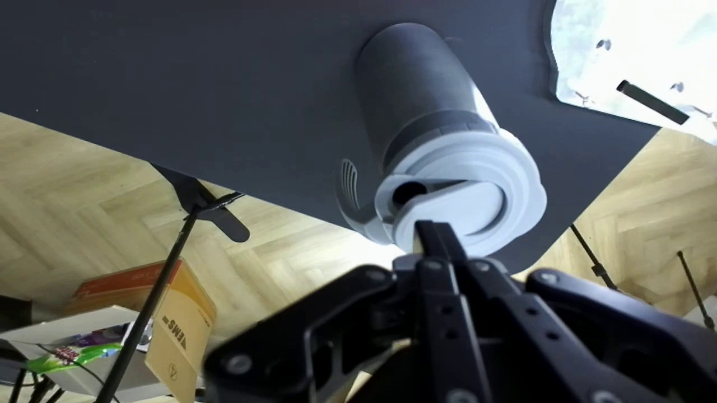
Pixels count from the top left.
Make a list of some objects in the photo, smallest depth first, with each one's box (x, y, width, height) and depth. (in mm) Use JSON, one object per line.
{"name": "black tripod stand", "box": [95, 166, 154, 237], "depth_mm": 1282}
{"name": "green snack bag", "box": [27, 343, 95, 31], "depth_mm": 1334}
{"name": "white box", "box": [0, 306, 171, 97], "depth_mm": 1364}
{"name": "open cardboard box", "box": [0, 261, 216, 142], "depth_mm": 1456}

